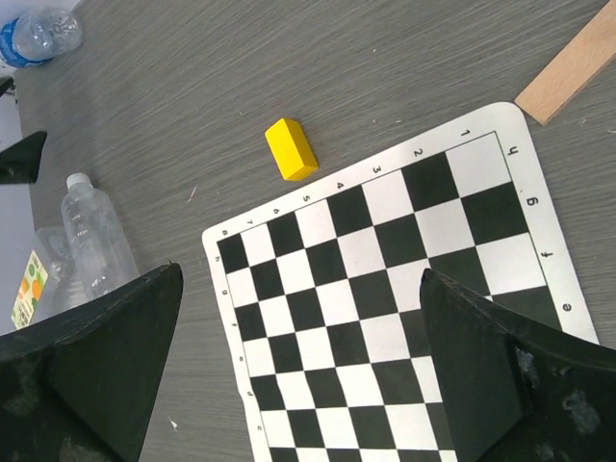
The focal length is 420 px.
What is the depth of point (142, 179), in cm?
53.5
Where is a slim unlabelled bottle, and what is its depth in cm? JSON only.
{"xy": [101, 246], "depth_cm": 50.6}
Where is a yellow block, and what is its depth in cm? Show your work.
Location: (291, 149)
Opposite edges: (278, 120), (304, 178)
Span in pixels = √((304 - 278)² + (178 - 120)²) = 64 px
Actual span ≈ 5.6 cm
Depth = focal length × actual span / span in pixels = 420 × 5.6 / 64 = 36.8 cm
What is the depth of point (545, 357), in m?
0.072
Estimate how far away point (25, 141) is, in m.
0.555
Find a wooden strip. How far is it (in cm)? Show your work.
Location: (581, 60)
Opposite edges: (568, 44), (596, 73)
Span in pixels = √((596 - 568)² + (73 - 44)²) = 40 px
Actual span ≈ 2.5 cm
Depth = focal length × actual span / span in pixels = 420 × 2.5 / 40 = 26.2 cm
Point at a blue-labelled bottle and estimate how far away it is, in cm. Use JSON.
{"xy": [36, 37], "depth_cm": 59.1}
